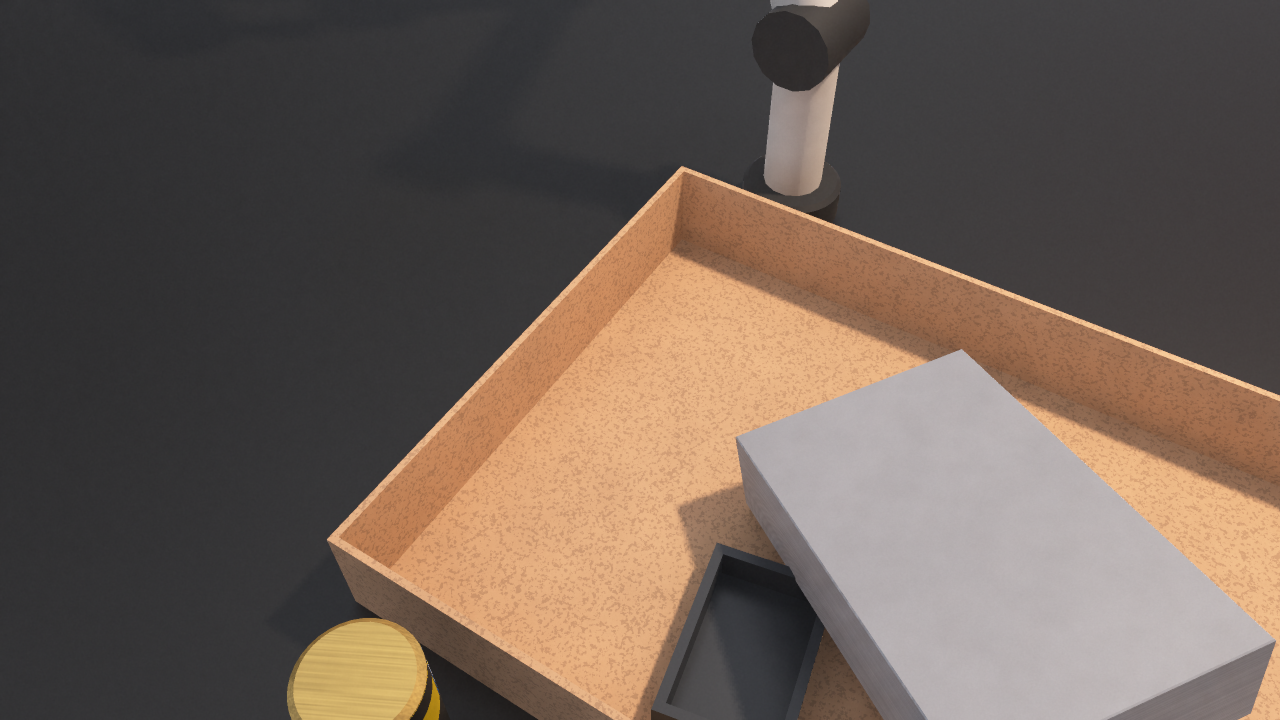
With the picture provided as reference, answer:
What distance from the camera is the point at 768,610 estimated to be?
2.063 feet

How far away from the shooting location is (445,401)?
2.453 feet

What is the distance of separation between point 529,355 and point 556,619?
0.18 m

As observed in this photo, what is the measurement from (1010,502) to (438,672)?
34.7cm

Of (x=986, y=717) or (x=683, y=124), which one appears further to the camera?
(x=683, y=124)

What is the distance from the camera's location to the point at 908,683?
1.593ft

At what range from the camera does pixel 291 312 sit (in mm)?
809

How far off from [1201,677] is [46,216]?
3.032 feet

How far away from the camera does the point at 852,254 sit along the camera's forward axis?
0.76 meters

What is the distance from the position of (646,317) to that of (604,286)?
0.173 feet

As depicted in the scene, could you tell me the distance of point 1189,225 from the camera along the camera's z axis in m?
0.86

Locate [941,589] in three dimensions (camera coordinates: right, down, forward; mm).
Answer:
(155, 118, 523)

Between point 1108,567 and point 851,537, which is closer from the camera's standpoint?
point 1108,567

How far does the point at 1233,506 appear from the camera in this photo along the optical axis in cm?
67.8

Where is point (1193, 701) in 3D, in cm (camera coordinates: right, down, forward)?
(25.9, 16.0, 47.6)

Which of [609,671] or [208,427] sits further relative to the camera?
[208,427]

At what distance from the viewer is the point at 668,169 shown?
0.92 metres
